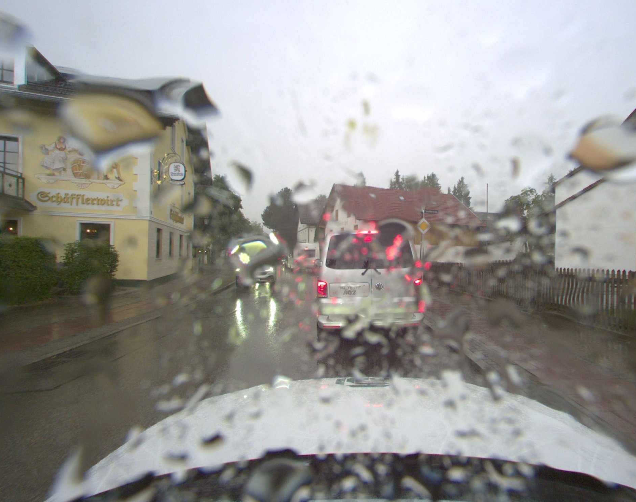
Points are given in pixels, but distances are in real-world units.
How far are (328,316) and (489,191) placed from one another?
877 inches

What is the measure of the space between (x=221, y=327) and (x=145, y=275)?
8220mm

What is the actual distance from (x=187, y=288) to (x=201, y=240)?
31839 mm

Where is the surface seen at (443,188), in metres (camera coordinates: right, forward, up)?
(5.78, 14.53, 2.83)

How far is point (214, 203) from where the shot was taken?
98.1 ft

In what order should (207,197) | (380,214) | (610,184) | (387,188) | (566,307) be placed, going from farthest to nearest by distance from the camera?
1. (387,188)
2. (380,214)
3. (207,197)
4. (610,184)
5. (566,307)

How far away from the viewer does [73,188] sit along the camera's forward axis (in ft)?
44.7

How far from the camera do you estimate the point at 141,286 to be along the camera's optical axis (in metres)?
14.1

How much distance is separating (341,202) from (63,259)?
1108 inches

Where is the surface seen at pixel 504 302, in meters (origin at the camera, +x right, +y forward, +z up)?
(5.06, 8.33, -1.39)

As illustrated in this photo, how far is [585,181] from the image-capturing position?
67.9ft

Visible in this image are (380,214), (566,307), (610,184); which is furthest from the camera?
(380,214)

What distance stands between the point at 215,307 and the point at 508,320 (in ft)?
26.0

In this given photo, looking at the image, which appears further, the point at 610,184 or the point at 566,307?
the point at 610,184

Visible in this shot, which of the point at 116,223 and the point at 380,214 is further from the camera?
the point at 380,214

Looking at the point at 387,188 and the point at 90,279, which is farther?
the point at 387,188

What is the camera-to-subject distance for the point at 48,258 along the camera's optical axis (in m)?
11.1

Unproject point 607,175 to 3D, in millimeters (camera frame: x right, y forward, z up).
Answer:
(19108, 19550, 4960)

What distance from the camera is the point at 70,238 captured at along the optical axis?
13.6 m

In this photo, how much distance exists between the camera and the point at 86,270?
11.9 meters

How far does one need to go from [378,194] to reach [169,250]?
24.8 metres

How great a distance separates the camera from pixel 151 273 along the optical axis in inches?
576

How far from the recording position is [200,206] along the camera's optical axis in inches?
1340
